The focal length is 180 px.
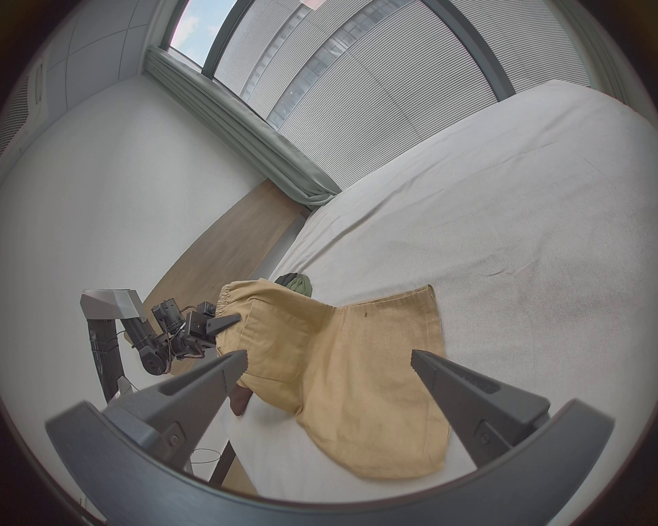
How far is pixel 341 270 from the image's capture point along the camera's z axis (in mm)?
511

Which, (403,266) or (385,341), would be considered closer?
(385,341)

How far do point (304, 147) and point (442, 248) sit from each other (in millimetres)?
1302

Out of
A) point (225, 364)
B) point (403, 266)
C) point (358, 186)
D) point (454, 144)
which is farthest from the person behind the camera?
point (358, 186)

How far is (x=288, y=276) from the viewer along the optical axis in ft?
2.23

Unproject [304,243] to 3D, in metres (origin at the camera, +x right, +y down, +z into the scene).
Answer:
(-0.131, -0.111, 0.980)

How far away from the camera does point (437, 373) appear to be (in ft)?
0.21

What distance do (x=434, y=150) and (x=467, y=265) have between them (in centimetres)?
65.8

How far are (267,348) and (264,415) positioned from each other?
0.679 feet

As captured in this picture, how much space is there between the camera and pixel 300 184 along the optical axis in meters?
1.28

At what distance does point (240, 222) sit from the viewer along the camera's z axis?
110.3 cm

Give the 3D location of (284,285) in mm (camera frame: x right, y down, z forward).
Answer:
(-159, 77, 638)

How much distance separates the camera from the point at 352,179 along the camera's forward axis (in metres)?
1.27

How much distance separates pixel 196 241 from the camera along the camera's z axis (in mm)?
901

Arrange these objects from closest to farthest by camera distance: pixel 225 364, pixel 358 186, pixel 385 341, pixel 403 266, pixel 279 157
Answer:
pixel 225 364
pixel 385 341
pixel 403 266
pixel 358 186
pixel 279 157

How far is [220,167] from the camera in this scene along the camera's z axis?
1.10m

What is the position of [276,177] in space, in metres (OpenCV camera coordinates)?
(-0.399, -0.666, 1.258)

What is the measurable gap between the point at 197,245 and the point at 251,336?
0.93m

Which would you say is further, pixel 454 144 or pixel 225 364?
pixel 454 144

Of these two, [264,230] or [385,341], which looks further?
[264,230]

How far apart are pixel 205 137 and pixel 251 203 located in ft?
2.41

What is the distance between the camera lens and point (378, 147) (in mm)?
1030

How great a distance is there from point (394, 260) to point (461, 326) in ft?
0.68
